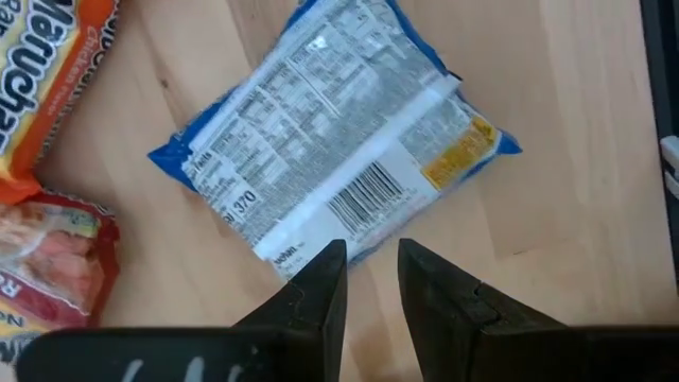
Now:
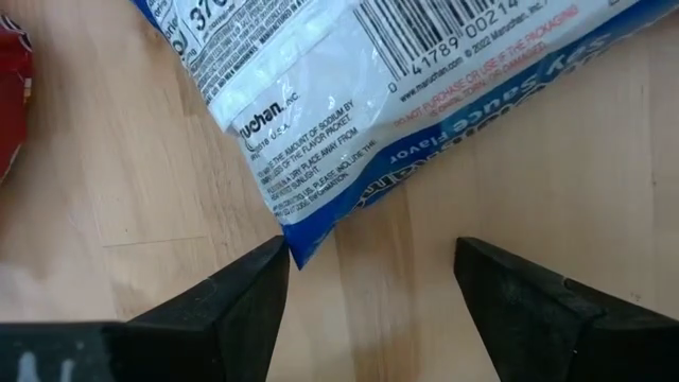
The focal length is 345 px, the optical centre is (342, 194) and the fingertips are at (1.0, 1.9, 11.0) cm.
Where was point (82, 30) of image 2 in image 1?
[142, 198]
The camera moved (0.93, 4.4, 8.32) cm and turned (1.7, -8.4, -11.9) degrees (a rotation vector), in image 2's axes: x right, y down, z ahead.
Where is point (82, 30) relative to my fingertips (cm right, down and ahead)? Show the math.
In image 1: (142, 198)
Lens distortion: small
With the camera's turn undone = (142, 198) rotated by (-1.7, 8.4, 11.9) degrees = (207, 174)
Shift in y = 174 − 30 = 144 px
Pixels from centre = 174 − 194 = -20 px
Depth = (focal length × move down − pixels from centre × move ahead) ÷ shift = (345 × 4.4 − (-20) × 8.32) ÷ 144 = (1518 − (-166.4)) ÷ 144 = 1684.4 ÷ 144 = 11.7 cm
Right of the camera ≈ -8.9 cm
Down from the camera ≈ -5.7 cm
Offset = (right, down, depth) − fingertips = (-8.9, -5.7, 11.7) − (1.0, 1.9, 11.0) = (-9.9, -7.6, 0.7) cm
Would the fingertips close on that exact spot? no
